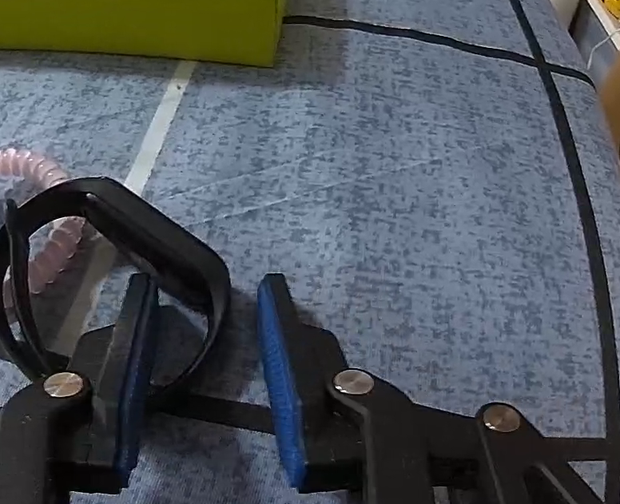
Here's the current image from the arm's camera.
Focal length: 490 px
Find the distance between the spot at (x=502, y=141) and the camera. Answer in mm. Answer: 170 mm.
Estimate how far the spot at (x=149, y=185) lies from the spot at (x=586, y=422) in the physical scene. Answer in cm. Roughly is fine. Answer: 15 cm.
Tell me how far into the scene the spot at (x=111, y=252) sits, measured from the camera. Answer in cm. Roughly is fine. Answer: 13 cm.
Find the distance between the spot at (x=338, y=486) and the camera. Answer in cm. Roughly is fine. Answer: 7 cm.
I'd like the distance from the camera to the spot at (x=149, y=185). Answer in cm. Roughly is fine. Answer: 15 cm.
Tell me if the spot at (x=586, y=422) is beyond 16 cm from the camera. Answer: No.
